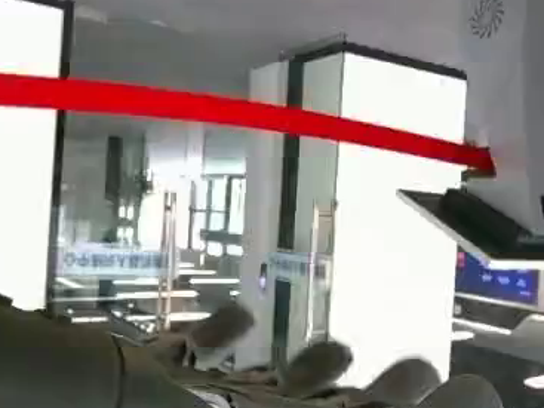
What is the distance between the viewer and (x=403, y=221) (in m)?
3.674

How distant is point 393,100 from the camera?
3581 millimetres

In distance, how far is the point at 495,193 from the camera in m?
1.343

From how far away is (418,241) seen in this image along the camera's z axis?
3.764 meters

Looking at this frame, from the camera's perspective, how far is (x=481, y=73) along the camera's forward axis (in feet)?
4.595

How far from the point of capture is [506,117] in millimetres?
1330

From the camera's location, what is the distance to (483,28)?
4.570 feet

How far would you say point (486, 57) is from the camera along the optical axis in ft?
4.539
